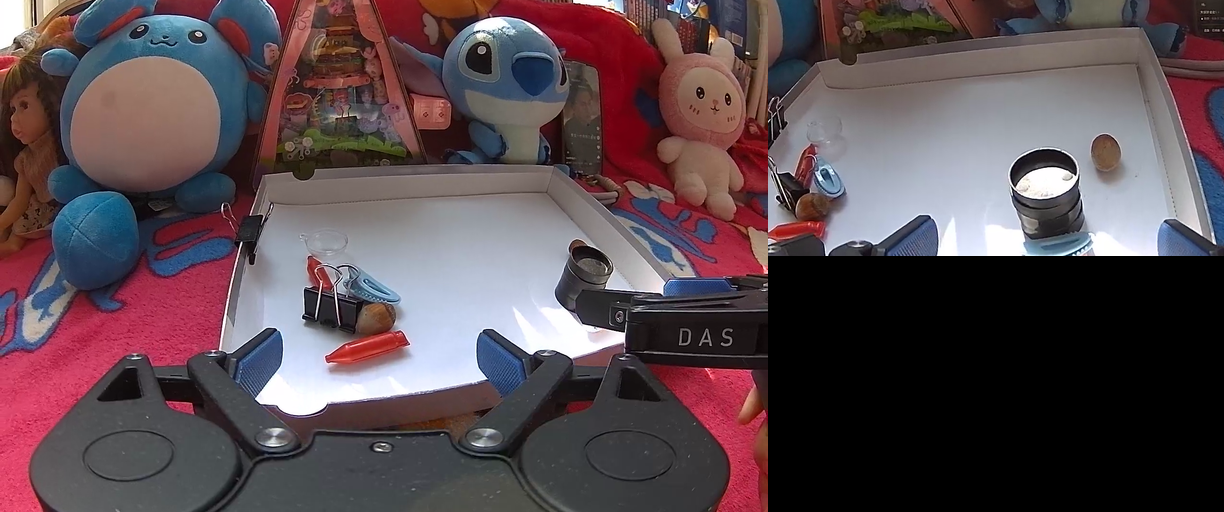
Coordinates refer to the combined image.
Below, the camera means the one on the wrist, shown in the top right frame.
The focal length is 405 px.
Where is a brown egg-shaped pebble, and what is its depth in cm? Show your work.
Pixel: (1106, 153)
Edge pixels: (1098, 135), (1112, 170)
Apparent span = sqrt((1112 - 1098)^2 + (170 - 135)^2) = 38 px
True span: about 2.2 cm
Depth = focal length * true span / apparent span = 405 * 2.2 / 38 = 23.4 cm
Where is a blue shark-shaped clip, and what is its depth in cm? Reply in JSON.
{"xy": [1056, 254], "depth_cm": 18.0}
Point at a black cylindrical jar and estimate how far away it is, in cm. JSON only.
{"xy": [1046, 193], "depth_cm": 18.2}
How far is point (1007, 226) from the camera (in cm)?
20.9
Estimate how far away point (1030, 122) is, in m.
0.28
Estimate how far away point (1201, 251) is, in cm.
9.9
